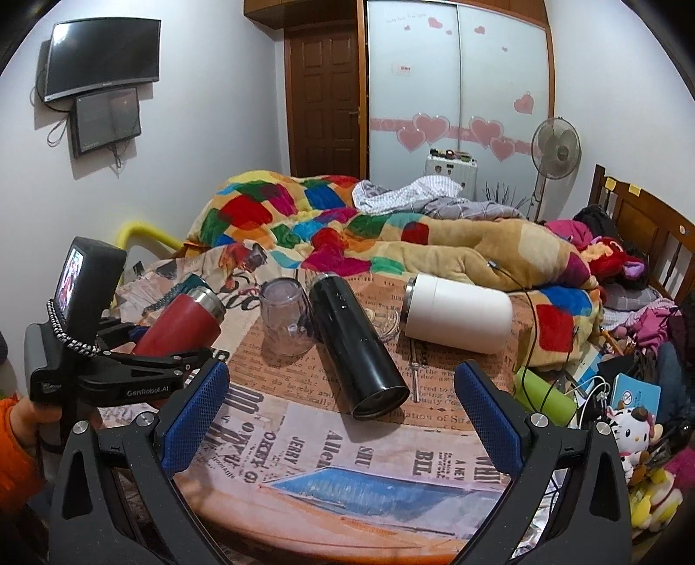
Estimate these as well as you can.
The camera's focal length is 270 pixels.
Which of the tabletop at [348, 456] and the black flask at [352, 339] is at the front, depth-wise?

The nearer to the camera, of the tabletop at [348, 456] and the black flask at [352, 339], is the tabletop.

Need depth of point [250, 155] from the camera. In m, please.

The camera sees point [250, 155] at a depth of 2.141 meters.

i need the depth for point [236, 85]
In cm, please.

The camera is separated from point [236, 85] by 164.9 centimeters.

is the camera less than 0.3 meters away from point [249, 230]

No.

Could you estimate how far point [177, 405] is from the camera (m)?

Point [177, 405] sits 0.075 meters from the camera.

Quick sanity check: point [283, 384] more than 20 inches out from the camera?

No.

